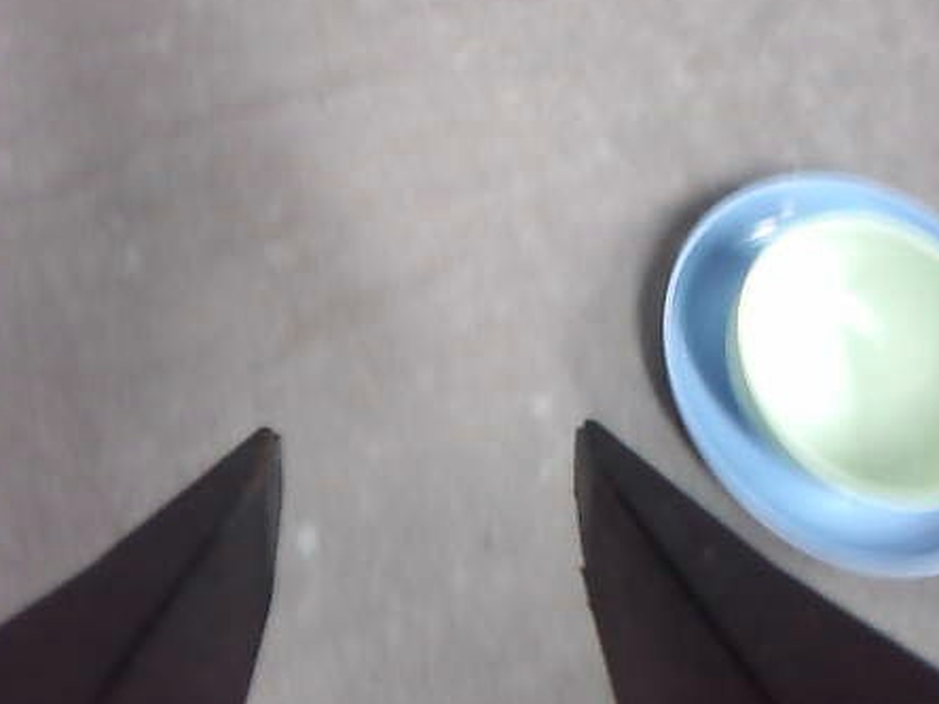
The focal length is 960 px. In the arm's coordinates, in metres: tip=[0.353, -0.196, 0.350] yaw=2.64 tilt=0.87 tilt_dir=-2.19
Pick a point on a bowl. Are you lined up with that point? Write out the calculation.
Bowl: pixel (876, 360)
Going straight down, the gripper lands at: (331, 662)
Offset right in the image ≈ 0.276 m
Offset up in the image ≈ 0.147 m
Image right, in the arm's axes = (cos(yaw), sin(yaw)) = (cos(2.64), sin(2.64)) = (-0.877, 0.481)
Image up, in the arm's axes = (-sin(yaw), cos(yaw)) = (-0.481, -0.877)
Move = offset right × image right + offset up × image up = 0.276 × (-0.877, 0.481) + 0.147 × (-0.481, -0.877) = (-0.313, 0.004) m
Target = tip + move = (0.353, -0.196) + (-0.313, 0.004) = (0.040, -0.192) m
Distance to move = √((-0.313)² + 0.004²) = 0.313 m
Lined up (within 0.02 m)? 0.313 ≥ 0.02, so no
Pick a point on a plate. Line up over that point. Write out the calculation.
Plate: pixel (703, 352)
Going straight down, the gripper lands at: (331, 662)
Offset right in the image ≈ 0.181 m
Offset up in the image ≈ 0.146 m
Image right, in the arm's axes = (cos(yaw), sin(yaw)) = (cos(2.64), sin(2.64)) = (-0.877, 0.481)
Image up, in the arm's axes = (-sin(yaw), cos(yaw)) = (-0.481, -0.877)
Move = offset right × image right + offset up × image up = 0.181 × (-0.877, 0.481) + 0.146 × (-0.481, -0.877) = (-0.229, -0.041) m
Target = tip + move = (0.353, -0.196) + (-0.229, -0.041) = (0.124, -0.237) m
Distance to move = √((-0.229)² + (-0.041)²) = 0.233 m
Lined up to begin with (within 0.02 m)? 0.233 ≥ 0.02, so no
